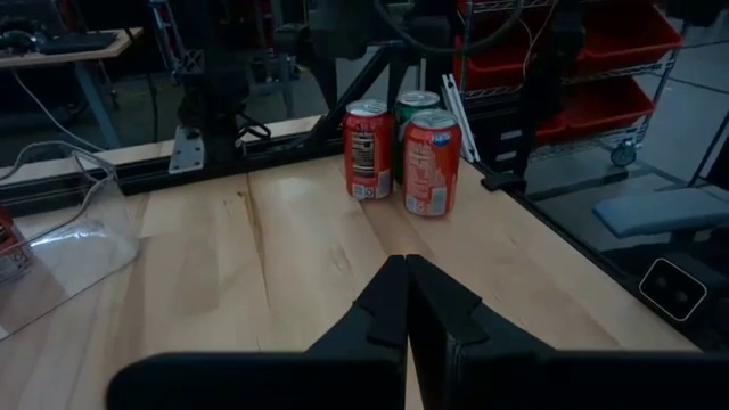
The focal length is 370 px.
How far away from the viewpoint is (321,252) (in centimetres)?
42.5

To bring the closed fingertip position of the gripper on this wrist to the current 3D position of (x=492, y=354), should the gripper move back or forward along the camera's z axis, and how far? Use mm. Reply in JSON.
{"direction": "back", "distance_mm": 56}

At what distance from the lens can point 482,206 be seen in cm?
48.5

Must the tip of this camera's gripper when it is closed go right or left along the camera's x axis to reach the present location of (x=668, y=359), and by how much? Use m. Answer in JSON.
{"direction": "right", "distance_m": 0.018}

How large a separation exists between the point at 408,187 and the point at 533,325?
0.206 m

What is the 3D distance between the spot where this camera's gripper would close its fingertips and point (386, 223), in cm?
35.3

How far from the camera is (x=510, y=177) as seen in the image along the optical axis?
1.735ft

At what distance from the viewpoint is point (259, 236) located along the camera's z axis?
0.453 m

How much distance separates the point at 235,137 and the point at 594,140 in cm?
223.9

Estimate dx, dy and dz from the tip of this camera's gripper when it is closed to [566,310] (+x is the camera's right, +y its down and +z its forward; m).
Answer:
(0.177, 0.077, 0.235)

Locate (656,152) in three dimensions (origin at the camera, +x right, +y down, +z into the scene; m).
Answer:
(1.852, -0.361, 2.334)

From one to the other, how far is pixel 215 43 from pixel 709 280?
1.925ft

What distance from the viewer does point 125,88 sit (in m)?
3.747

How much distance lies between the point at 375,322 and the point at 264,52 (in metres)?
3.786

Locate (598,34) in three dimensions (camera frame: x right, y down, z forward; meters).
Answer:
(1.206, -0.906, 1.902)

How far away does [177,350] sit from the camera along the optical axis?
325 mm

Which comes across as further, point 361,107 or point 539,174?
point 539,174

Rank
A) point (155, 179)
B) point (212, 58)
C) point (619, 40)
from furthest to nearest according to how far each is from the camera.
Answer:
point (619, 40), point (155, 179), point (212, 58)

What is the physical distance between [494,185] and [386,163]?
0.535ft

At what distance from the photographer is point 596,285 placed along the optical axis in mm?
368

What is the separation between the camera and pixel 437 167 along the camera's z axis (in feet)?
1.377

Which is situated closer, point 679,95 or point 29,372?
point 29,372

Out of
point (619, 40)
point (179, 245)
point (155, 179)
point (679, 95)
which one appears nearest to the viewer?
point (179, 245)

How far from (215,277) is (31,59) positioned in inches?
87.60

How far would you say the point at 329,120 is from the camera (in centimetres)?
59.0

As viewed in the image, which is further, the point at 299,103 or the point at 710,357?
the point at 299,103

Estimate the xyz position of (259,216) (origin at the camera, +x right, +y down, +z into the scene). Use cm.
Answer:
(-14.2, 1.1, 48.4)
